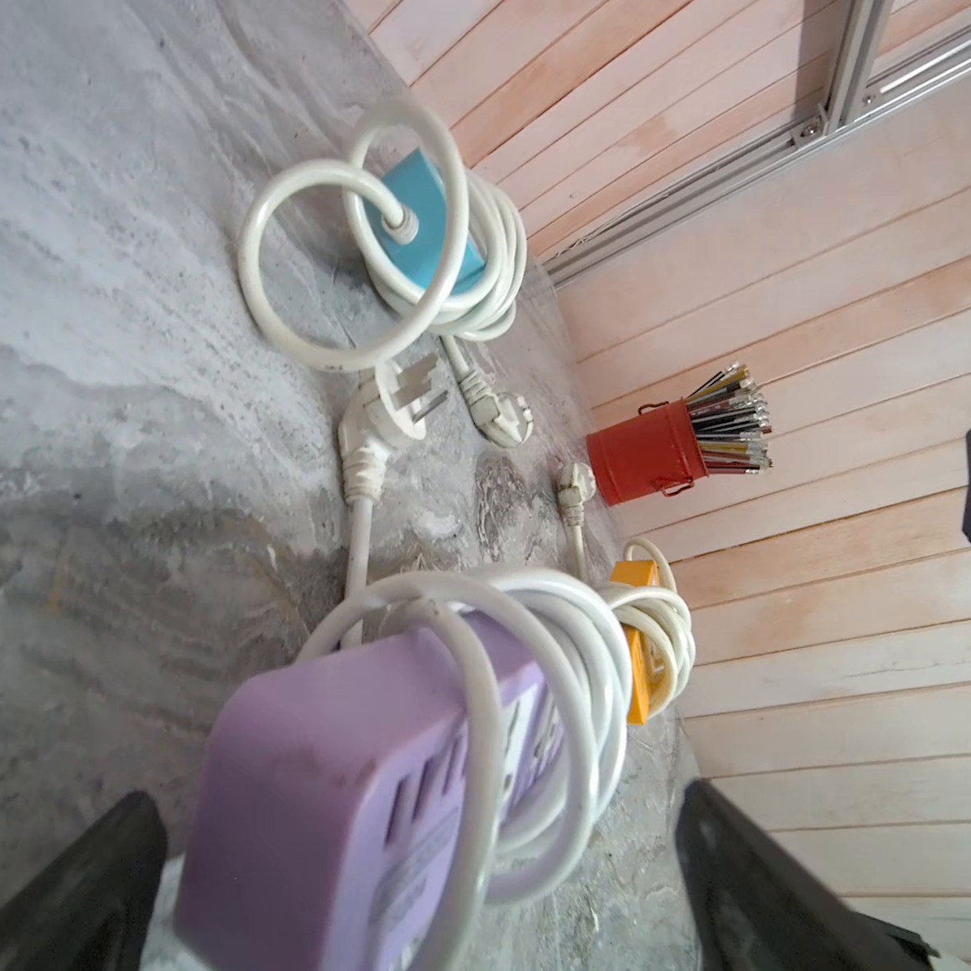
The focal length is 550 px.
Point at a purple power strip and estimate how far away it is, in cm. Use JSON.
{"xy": [332, 784], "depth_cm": 8.2}
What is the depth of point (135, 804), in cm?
8.6
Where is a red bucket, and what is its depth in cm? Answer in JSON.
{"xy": [646, 455], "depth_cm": 62.5}
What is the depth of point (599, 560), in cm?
54.4
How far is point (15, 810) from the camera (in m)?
0.10
